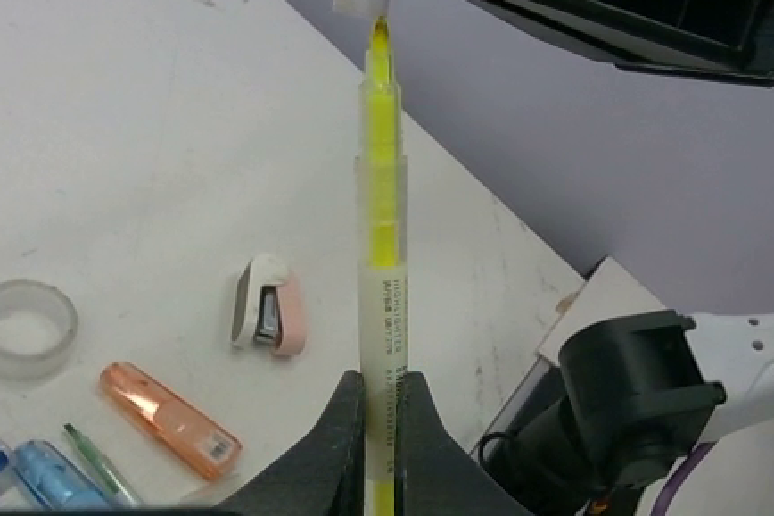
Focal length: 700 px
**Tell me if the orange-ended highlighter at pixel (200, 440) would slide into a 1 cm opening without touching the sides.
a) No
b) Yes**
a)

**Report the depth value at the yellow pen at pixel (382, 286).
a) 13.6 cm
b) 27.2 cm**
a)

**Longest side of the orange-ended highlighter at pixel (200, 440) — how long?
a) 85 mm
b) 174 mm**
a)

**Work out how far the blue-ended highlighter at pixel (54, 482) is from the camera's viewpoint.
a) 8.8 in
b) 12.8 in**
b)

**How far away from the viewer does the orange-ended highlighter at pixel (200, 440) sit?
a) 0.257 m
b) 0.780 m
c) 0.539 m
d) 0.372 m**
d)

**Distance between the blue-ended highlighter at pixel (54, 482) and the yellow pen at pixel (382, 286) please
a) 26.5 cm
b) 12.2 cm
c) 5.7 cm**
a)

